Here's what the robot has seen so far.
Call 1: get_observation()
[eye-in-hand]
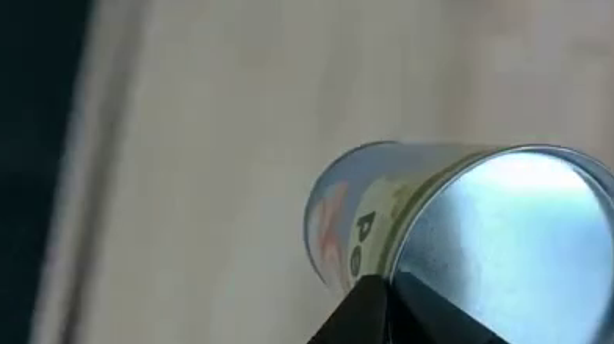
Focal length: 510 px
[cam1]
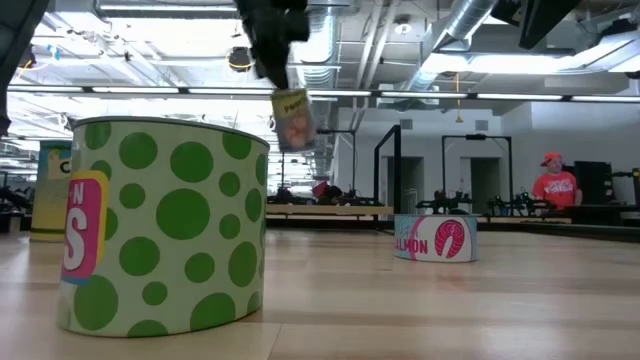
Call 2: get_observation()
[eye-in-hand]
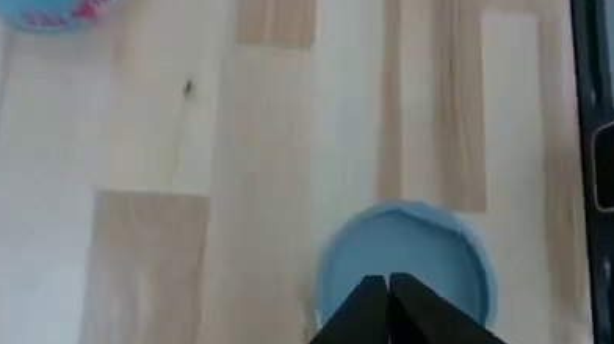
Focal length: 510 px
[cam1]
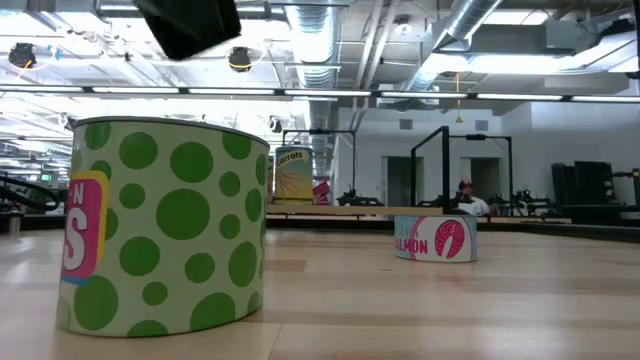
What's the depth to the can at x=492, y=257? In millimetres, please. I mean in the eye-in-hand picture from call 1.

about 124 mm

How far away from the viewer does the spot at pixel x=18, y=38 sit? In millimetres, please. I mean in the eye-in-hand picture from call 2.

about 231 mm

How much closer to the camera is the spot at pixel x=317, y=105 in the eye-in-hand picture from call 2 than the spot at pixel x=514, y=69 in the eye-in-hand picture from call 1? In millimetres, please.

107 mm

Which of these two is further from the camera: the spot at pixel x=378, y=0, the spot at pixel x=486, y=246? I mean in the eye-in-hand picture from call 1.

the spot at pixel x=378, y=0

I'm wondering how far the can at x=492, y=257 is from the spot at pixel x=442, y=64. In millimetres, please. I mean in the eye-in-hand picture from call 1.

about 205 mm

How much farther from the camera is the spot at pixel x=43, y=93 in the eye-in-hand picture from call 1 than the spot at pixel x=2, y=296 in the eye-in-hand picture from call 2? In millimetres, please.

173 mm

